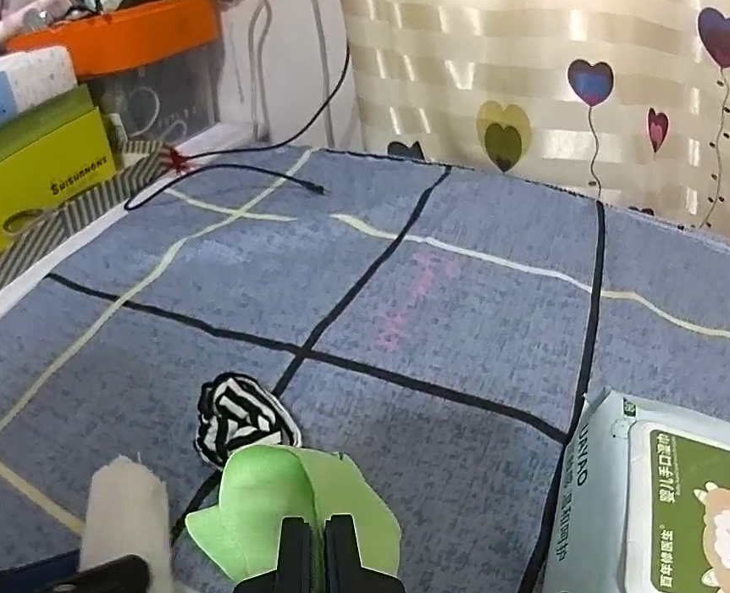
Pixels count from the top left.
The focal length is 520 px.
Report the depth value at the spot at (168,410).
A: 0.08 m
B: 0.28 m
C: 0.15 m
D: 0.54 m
B
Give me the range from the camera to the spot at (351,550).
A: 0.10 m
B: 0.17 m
A
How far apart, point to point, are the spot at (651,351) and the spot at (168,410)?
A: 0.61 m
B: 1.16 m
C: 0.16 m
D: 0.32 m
D
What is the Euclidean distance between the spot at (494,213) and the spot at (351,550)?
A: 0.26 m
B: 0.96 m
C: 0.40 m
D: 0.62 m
C
